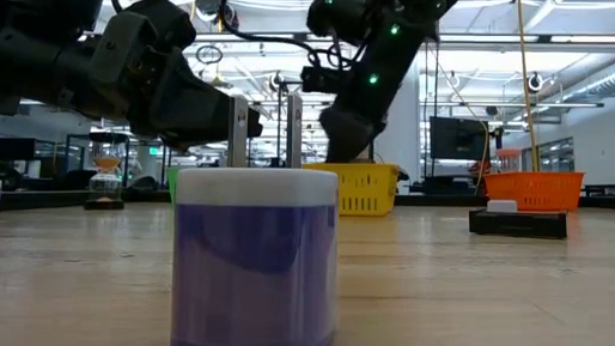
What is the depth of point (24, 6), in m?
0.306
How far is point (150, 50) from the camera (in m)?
0.284
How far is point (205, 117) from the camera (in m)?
0.300
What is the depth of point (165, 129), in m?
0.350
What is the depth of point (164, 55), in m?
0.285
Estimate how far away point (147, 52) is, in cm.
28.4
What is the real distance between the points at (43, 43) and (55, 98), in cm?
4.5
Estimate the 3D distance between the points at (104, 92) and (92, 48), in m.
0.028
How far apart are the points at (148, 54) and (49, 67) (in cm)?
8.2
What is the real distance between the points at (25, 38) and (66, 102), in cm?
6.0
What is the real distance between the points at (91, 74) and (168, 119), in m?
0.061
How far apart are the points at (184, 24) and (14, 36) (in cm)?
12.1
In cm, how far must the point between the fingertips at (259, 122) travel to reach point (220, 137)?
4.0
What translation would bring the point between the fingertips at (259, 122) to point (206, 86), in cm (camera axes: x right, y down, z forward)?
-3.3, -2.6, -3.2
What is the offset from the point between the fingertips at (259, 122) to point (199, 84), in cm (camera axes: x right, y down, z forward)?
-3.7, -2.8, -3.4
